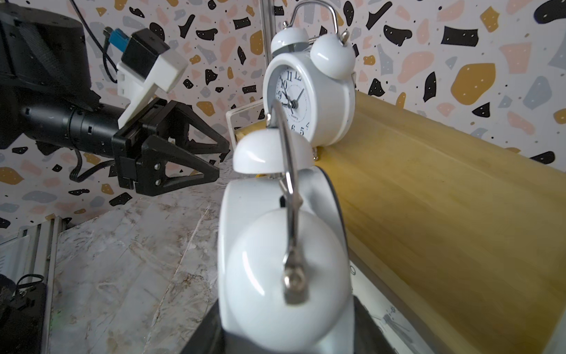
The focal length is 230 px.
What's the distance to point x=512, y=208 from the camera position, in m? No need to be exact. Relative to the camera, point x=512, y=208 sits at a depth of 0.17 meters.
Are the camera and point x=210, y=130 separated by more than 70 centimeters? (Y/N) N
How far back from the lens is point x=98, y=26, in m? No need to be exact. Point x=98, y=26 has a depth from the camera of 0.54 meters.
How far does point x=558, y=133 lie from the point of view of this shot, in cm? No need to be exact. From where the picture was taken, point x=558, y=133 is about 31 centimeters away.
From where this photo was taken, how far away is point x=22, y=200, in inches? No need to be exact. The z-distance from the camera to point x=22, y=200 is 24 inches.
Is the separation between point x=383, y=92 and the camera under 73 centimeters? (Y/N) Y
